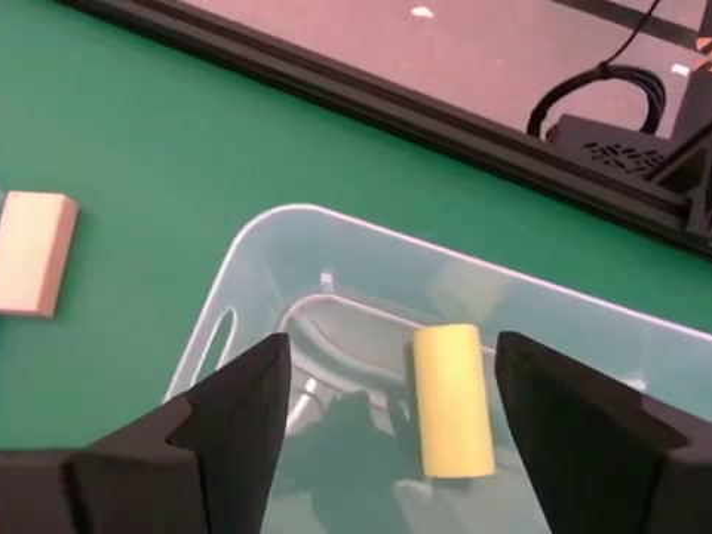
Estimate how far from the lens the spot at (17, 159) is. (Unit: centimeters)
25.8 centimeters

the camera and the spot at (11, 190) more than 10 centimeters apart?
Yes

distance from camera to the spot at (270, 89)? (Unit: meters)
0.274 meters

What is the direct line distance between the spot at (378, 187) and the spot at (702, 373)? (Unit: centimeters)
16.1 centimeters

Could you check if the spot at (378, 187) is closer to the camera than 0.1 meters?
No

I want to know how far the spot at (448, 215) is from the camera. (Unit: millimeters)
252 millimeters

